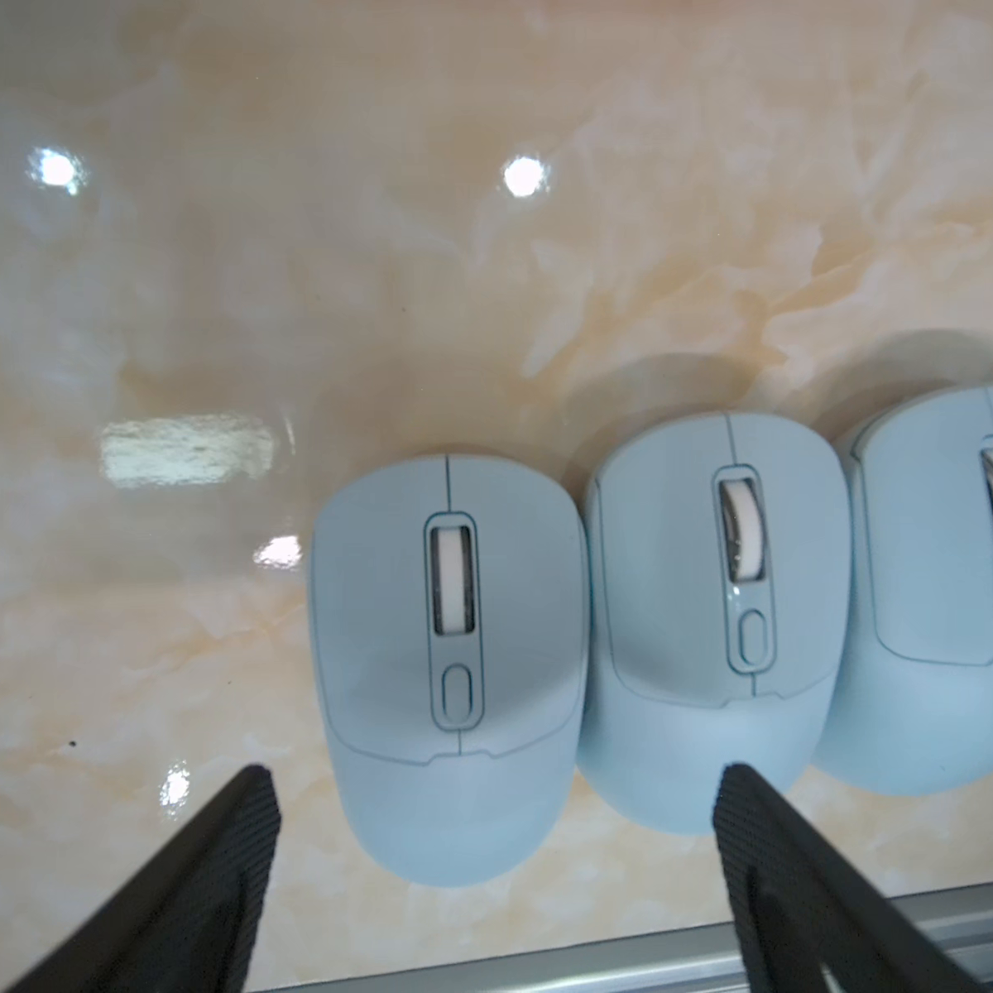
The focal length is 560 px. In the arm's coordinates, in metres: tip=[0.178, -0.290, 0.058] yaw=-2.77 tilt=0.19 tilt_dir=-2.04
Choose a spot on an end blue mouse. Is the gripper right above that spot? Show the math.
End blue mouse: pixel (447, 662)
Going straight down, the gripper lands at: (490, 730)
Gap right in the picture: about -0.008 m
Gap up in the picture: about 0.014 m
Picture right, in the arm's axes = (cos(yaw), sin(yaw)) = (cos(-2.77), sin(-2.77)) = (-0.932, -0.363)
Picture up, in the arm's axes = (-sin(yaw), cos(yaw)) = (0.363, -0.932)
Move = gap right * picture right + gap up * picture up = -0.008 * (-0.932, -0.363) + 0.014 * (0.363, -0.932) = (0.013, -0.010) m
Goal = tip + move = (0.178, -0.290) + (0.013, -0.010) = (0.191, -0.300) m
Distance to move = sqrt(0.013^2 + (-0.010)^2) = 0.016 m
Lined up (within 0.02 m)? 0.016 < 0.02, so yes
